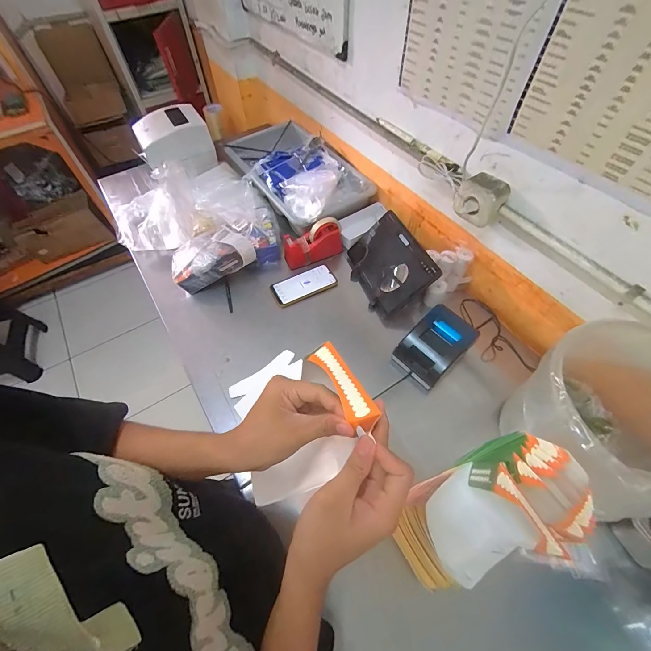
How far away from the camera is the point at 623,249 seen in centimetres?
50.4

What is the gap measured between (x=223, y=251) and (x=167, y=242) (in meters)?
0.30

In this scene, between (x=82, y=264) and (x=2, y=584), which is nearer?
(x=2, y=584)

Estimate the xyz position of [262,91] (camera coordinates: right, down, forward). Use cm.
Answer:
(-24.7, -92.0, 125.5)

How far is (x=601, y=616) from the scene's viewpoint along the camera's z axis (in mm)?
713

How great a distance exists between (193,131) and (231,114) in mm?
427

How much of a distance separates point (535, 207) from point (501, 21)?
0.29 m

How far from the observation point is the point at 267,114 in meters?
1.32

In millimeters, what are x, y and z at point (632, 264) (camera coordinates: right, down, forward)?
(484, -96, 503)

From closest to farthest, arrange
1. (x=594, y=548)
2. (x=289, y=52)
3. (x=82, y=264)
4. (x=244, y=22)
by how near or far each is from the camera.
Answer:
(x=594, y=548) → (x=289, y=52) → (x=244, y=22) → (x=82, y=264)

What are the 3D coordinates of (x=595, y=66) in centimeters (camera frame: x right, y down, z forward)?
(36.2, -34.6, 42.6)

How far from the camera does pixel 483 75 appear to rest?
54.1 cm

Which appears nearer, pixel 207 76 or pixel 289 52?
pixel 289 52

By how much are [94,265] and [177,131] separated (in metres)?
1.23

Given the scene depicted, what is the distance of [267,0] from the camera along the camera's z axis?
0.92m

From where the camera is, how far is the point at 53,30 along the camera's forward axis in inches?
64.57

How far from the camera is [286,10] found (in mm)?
877

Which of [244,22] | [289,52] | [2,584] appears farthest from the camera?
[244,22]

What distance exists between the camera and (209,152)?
1096 millimetres

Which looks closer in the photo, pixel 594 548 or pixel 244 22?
pixel 594 548

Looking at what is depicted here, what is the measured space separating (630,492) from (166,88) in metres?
2.38

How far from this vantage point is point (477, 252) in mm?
741

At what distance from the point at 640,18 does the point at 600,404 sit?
0.58 metres
